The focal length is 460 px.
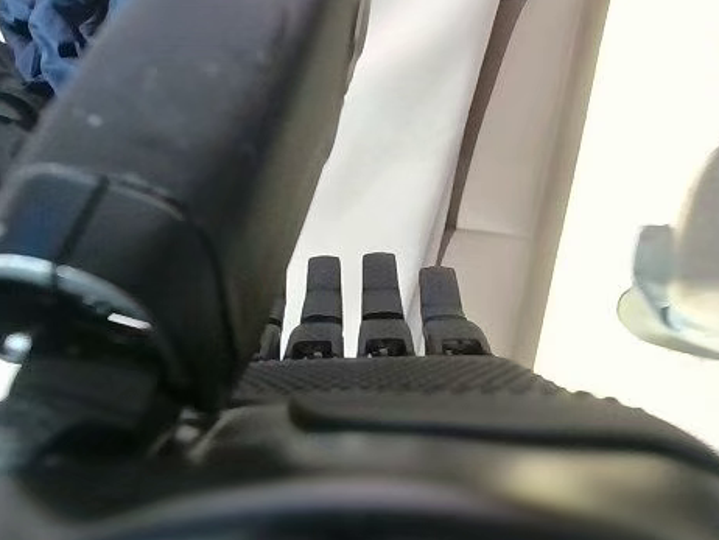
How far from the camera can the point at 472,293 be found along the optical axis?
1.436 feet

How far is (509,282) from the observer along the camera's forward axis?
43.4 cm

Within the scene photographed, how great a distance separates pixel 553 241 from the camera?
46.6cm

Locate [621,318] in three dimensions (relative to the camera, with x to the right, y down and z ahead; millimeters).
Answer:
(323, 58, 620)

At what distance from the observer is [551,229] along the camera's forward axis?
1.509 ft

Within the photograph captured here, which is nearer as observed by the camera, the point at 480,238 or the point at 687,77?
the point at 480,238

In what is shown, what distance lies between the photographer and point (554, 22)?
42.7 centimetres

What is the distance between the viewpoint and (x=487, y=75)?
1.404 ft

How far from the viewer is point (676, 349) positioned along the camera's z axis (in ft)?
1.961

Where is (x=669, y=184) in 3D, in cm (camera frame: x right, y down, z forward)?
(37.9, -10.7, 60.7)

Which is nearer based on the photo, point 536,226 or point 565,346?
point 536,226

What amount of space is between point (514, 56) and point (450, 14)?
8.0cm

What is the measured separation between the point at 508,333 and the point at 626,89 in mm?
427

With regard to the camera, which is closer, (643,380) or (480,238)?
(480,238)

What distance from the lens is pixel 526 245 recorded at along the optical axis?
1.422ft

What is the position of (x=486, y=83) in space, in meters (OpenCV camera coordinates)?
(0.114, -0.170, 0.428)

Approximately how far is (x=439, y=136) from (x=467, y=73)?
0.058 metres

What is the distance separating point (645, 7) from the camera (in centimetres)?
64.2

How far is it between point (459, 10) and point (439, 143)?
110mm

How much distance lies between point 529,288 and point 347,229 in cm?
18.3

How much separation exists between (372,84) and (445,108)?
67 millimetres
